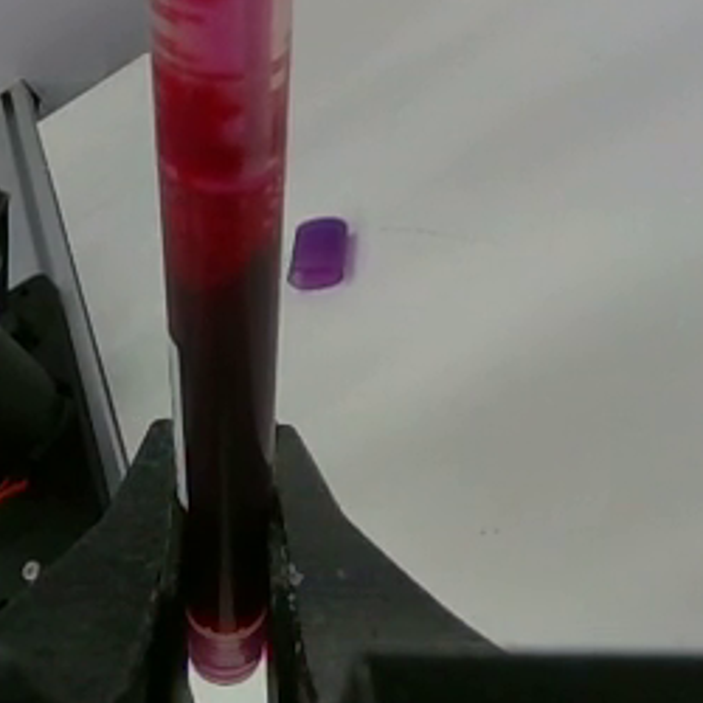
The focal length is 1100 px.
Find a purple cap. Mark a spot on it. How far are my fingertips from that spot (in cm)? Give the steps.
Where the fingertips would meet: at (230, 457), depth ≈ 14.9 cm
Purple cap: at (321, 243), depth ≈ 50.6 cm
Forward = object depth - fingertip depth = 50.6 - 14.9 = 35.7 cm
Right of the fingertips ≈ 3.7 cm
Down from the fingertips ≈ -4.8 cm
Total distance = √(forward² + right² + down²) = √(35.7² + 3.7² + (-4.8)²) = 36.2 cm
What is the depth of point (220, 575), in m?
0.115
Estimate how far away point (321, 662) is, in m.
0.073
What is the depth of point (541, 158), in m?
0.488
